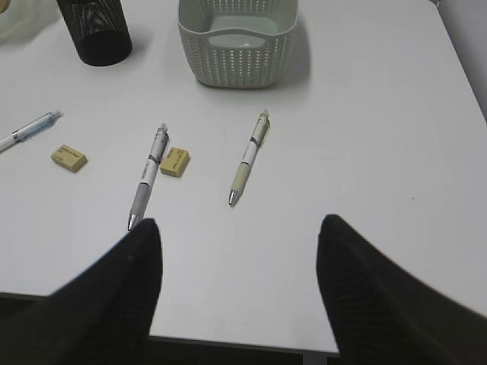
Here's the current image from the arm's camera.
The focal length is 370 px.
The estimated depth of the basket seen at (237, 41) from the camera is 18.3 in.
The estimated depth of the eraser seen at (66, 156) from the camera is 16.4 in.
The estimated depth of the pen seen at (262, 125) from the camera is 17.7 in.
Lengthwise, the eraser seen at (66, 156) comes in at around 1.4 in.
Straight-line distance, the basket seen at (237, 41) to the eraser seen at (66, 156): 9.5 in.
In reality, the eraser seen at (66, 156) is 0.9 in wide.
